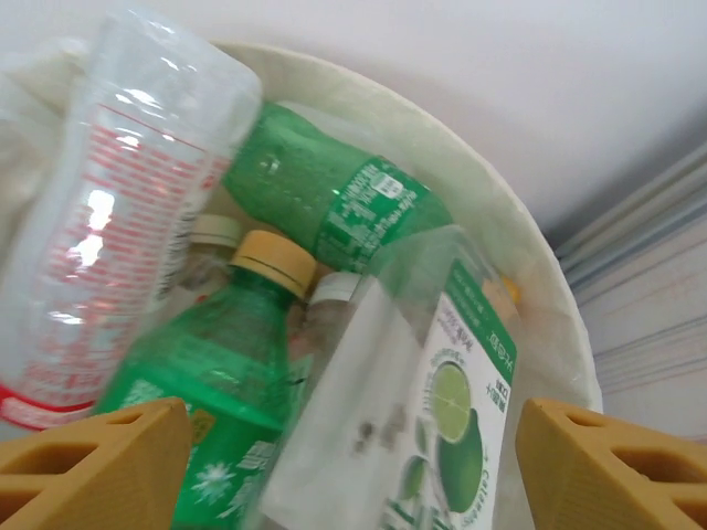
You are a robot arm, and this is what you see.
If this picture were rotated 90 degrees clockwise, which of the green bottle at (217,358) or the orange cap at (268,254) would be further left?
the green bottle
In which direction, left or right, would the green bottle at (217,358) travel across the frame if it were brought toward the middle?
right
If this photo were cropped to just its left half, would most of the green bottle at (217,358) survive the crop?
yes
